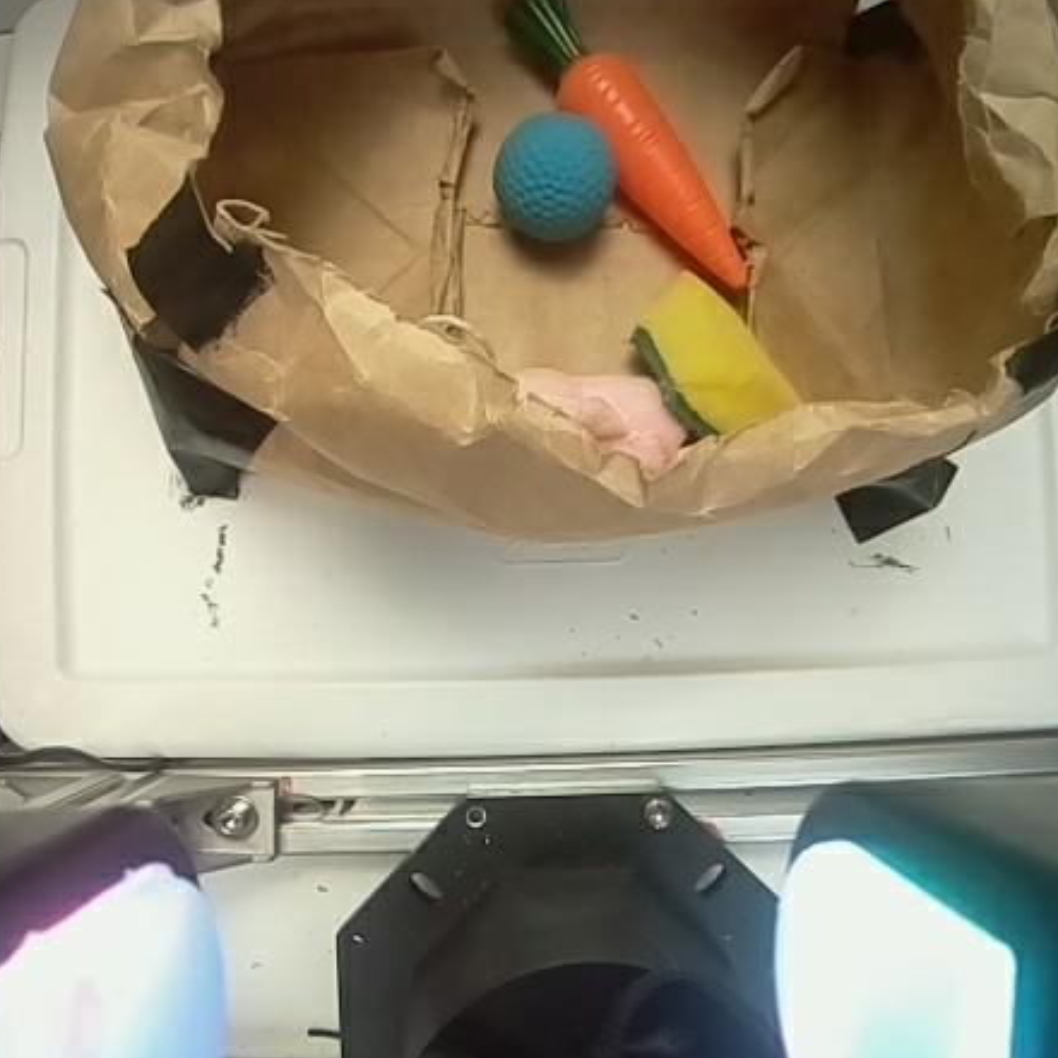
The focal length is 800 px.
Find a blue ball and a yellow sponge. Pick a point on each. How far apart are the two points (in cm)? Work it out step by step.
Blue ball: at (556, 174), depth ≈ 25.2 cm
Yellow sponge: at (722, 383), depth ≈ 24.0 cm
Gap across the image ≈ 8.6 cm
Depth gap = 25.2 − 24.0 = 1.2 cm
Straight-line distance = √(gap across the image² + depth gap²) = √(8.6² + 1.2²) = 8.7 cm
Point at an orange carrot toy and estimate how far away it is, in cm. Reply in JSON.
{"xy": [604, 90], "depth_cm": 26.5}
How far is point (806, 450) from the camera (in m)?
0.164
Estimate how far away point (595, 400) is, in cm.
24.3
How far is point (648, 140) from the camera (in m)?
0.266
